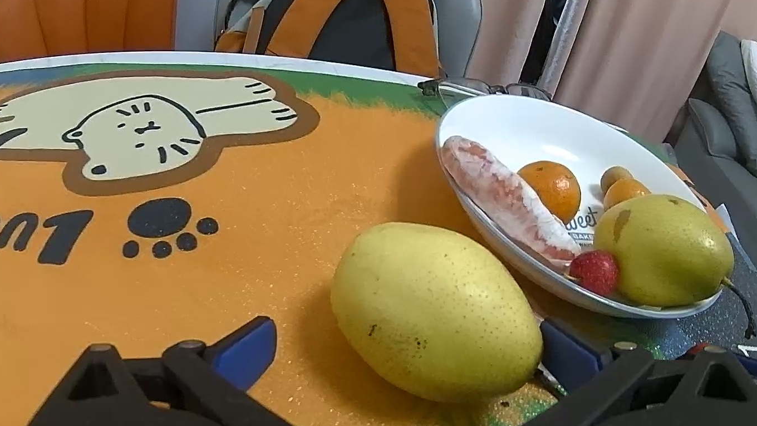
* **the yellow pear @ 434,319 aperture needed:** 77 millimetres
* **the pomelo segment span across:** 23 millimetres
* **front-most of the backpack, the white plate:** the white plate
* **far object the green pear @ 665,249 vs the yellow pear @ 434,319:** the green pear
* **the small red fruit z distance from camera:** 186 millimetres
